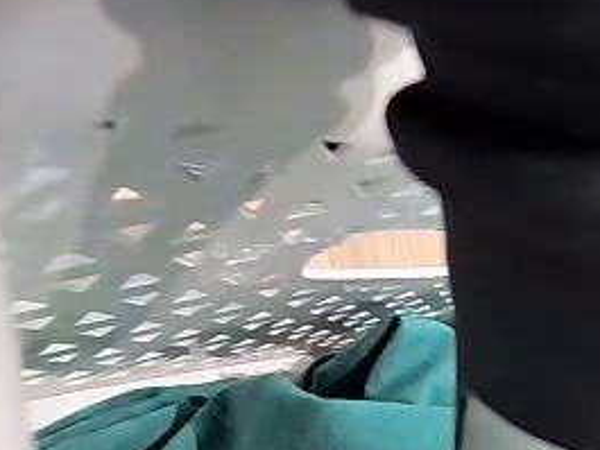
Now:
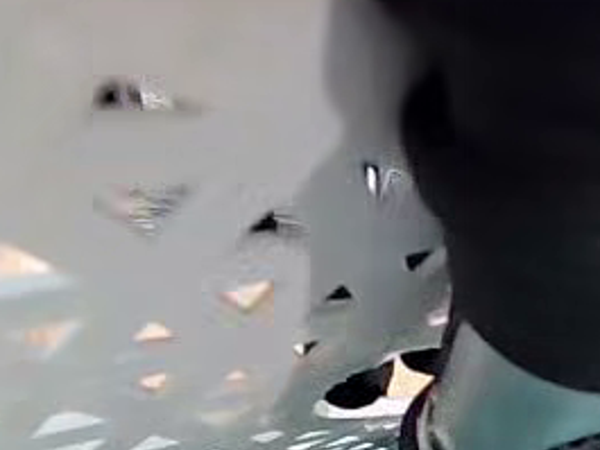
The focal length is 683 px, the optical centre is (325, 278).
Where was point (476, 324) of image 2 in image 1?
on the gripper
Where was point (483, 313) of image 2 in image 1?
on the gripper
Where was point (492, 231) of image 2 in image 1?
on the gripper
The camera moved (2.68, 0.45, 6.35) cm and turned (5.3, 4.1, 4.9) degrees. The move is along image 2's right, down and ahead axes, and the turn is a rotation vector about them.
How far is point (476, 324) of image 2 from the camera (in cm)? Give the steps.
Same point in image 1: it moves with the camera, so can't triangulate
Depth ≈ 7.4 cm
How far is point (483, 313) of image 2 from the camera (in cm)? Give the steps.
Same point in image 1: it moves with the camera, so can't triangulate
Depth ≈ 7.2 cm
